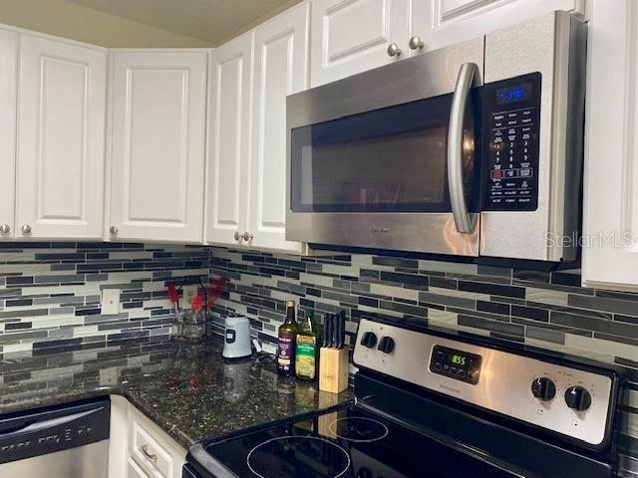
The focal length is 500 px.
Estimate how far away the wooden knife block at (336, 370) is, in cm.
163.9
